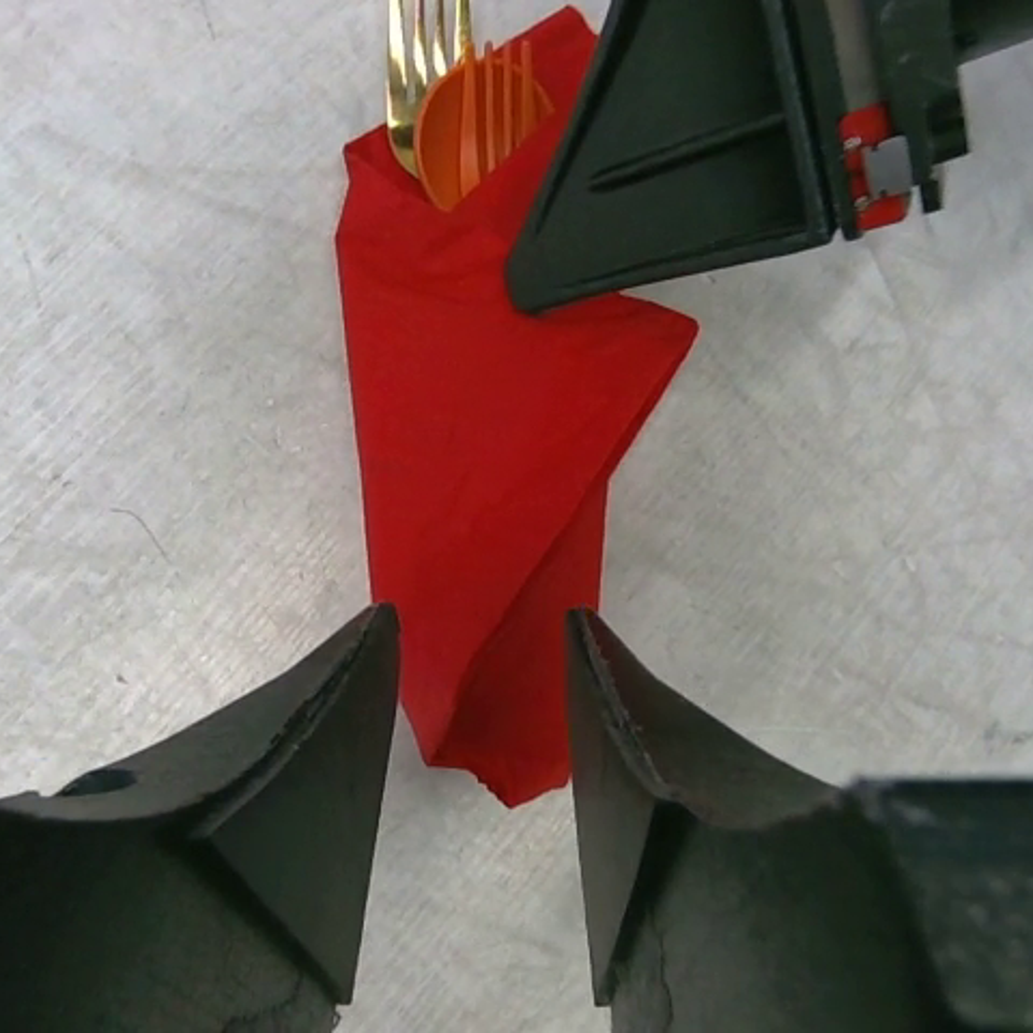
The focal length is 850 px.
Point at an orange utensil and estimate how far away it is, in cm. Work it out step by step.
Location: (489, 102)
Edge pixels: (440, 79), (510, 152)
Span in the image = √((510 - 440)² + (152 - 79)²) = 101 px
Physical span ≈ 2.6 cm
Depth = focal length · physical span / span in the image = 850 · 2.6 / 101 = 21.9 cm
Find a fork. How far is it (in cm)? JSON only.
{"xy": [422, 52], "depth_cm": 24.0}
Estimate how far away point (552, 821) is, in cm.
22.3
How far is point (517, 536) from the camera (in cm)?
21.4
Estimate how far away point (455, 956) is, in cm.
21.6
